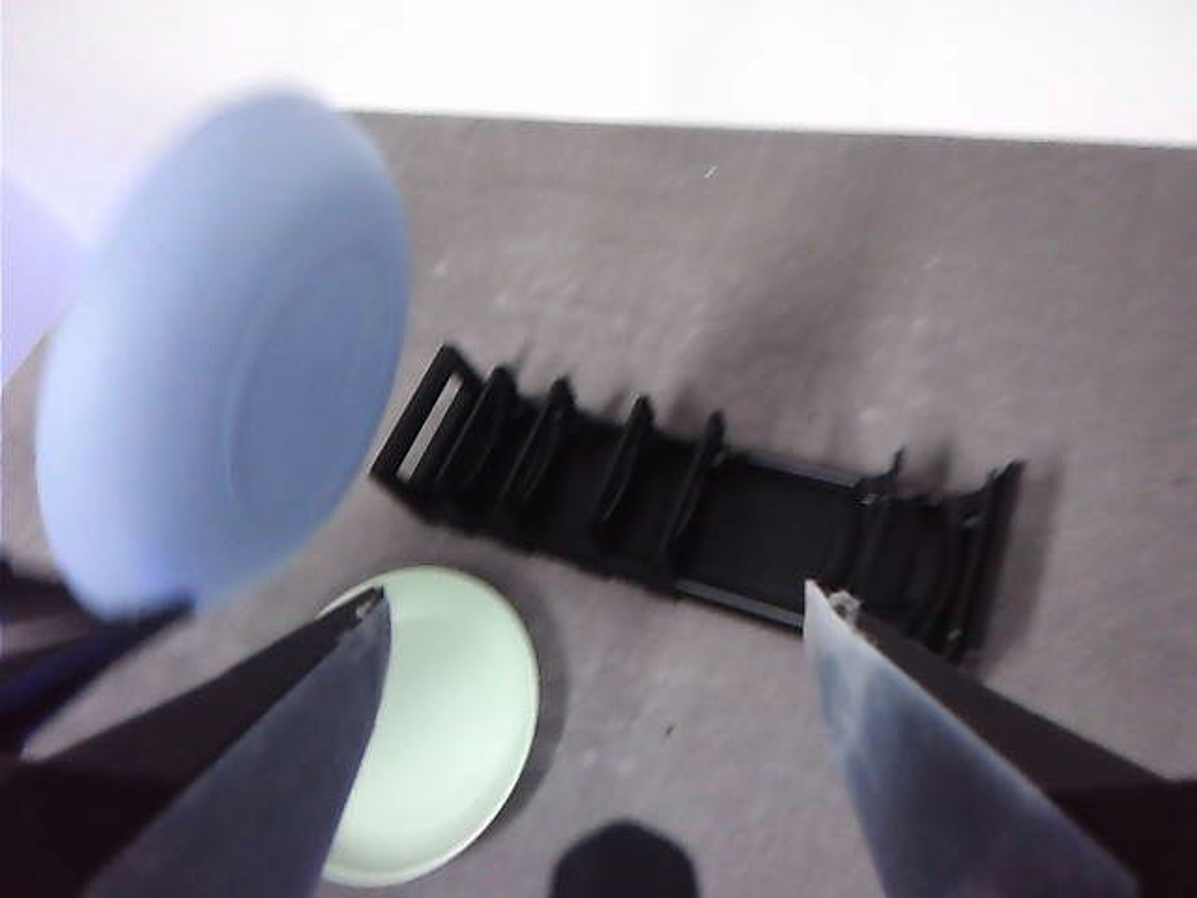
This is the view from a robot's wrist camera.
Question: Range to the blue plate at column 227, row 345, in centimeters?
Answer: 27.4 centimeters

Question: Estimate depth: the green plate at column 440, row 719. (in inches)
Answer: 22.3 inches

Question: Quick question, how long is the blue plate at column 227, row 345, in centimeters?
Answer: 19.8 centimeters

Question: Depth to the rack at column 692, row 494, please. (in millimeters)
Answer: 570 millimeters

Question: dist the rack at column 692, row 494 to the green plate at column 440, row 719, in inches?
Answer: 8.9 inches

